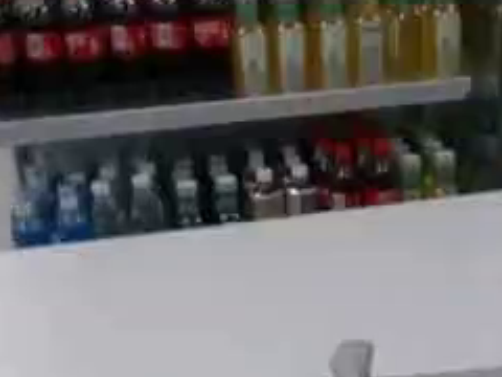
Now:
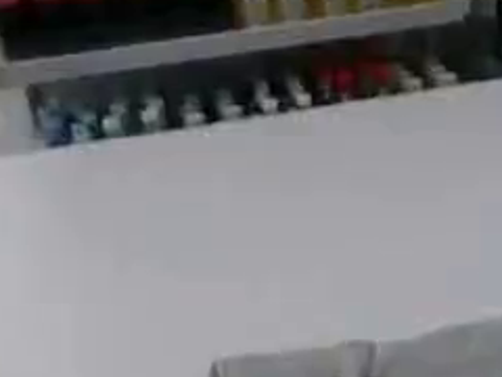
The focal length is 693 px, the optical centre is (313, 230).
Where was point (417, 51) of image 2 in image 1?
[415, 124]
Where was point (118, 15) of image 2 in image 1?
[114, 79]
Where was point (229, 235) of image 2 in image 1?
out of view
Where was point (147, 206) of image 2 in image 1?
[146, 332]
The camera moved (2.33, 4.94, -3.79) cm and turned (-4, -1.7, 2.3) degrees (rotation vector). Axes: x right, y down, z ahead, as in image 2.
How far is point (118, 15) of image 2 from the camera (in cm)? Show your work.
In image 1: (114, 79)
Lens distortion: small
Without the rotation = (114, 79) rotated by (4, 1.7, -2.3) degrees = (126, 37)
Parallax in y = 37 - 15 = 22 px
Pixels from centre = 37 - 230 = -193 px
Depth = (focal length · move down - pixels from centre · move ahead) / parallax = (693 · 4.94 - (-193) · (-3.79)) / 22 = (3423.42 - 731.47) / 22 = 2691.95 / 22 = 122.4 cm
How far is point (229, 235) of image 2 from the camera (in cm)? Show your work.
In image 1: out of view, so can't triangulate
Estimated depth ≈ 38.7 cm
